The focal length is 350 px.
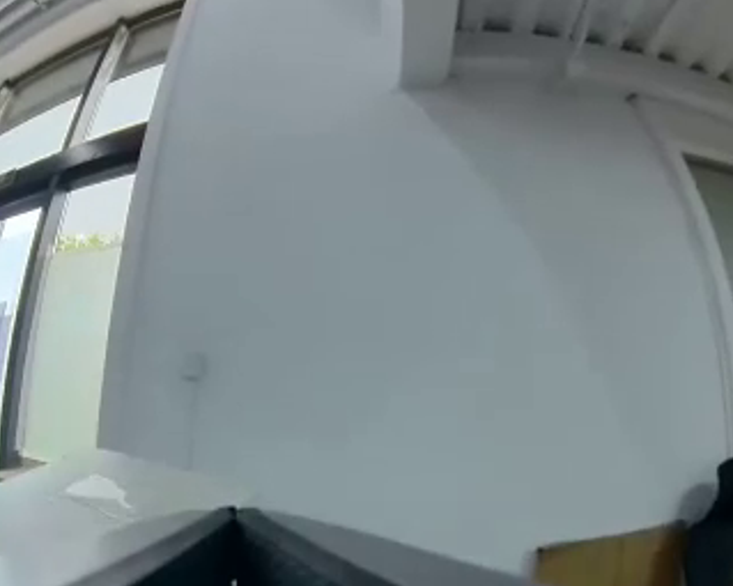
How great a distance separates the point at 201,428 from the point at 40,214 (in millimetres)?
1783

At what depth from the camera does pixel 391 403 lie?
999 millimetres

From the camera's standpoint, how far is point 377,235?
117.1 centimetres

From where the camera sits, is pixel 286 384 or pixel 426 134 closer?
pixel 286 384

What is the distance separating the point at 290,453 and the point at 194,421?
12.91 inches

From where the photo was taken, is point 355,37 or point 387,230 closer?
point 387,230

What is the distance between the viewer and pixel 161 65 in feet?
6.779

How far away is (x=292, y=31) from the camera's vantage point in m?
1.560

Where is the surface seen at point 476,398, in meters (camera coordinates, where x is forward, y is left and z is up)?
(1.015, -0.327, -0.294)

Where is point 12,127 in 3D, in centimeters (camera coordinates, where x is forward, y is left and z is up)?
(199.0, 308.5, 173.6)

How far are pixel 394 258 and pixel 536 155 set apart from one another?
0.705 meters

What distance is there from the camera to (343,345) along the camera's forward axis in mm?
1048

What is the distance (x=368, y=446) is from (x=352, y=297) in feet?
1.468

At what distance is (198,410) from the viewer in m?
0.956

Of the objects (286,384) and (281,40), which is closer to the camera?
(286,384)

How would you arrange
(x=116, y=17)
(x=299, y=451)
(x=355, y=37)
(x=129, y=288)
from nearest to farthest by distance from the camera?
1. (x=299, y=451)
2. (x=129, y=288)
3. (x=355, y=37)
4. (x=116, y=17)

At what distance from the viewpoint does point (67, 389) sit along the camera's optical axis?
1.209 m

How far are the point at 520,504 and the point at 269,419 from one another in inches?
30.46

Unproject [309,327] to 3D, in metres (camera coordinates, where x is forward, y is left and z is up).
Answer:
(1.061, 0.172, -0.105)

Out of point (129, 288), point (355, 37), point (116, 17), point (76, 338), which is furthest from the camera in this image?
point (116, 17)

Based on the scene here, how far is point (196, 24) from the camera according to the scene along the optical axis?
1.648 metres

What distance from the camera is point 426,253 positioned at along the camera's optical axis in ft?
3.790

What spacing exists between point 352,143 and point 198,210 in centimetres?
63.3
